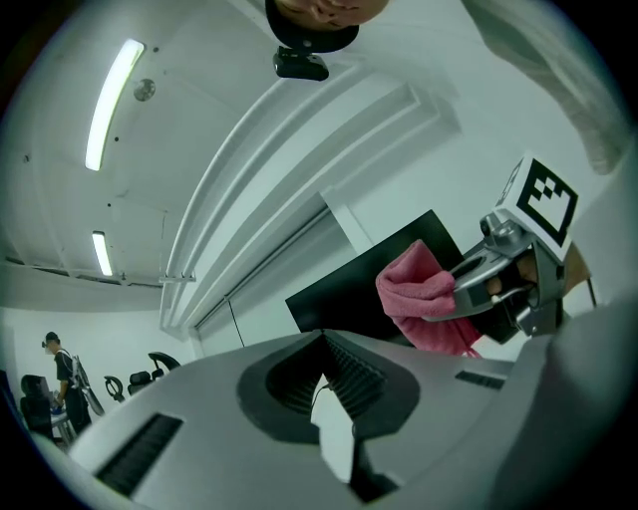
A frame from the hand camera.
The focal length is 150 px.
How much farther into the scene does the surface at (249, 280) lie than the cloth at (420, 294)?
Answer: 1434 millimetres
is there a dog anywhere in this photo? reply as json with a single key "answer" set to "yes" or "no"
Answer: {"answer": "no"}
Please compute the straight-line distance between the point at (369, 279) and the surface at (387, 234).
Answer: 405 millimetres
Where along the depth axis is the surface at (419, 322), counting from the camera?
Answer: 139 millimetres
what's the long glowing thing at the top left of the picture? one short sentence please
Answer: it's a ceiling light.
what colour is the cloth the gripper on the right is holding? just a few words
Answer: pink
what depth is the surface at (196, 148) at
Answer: 1149 millimetres
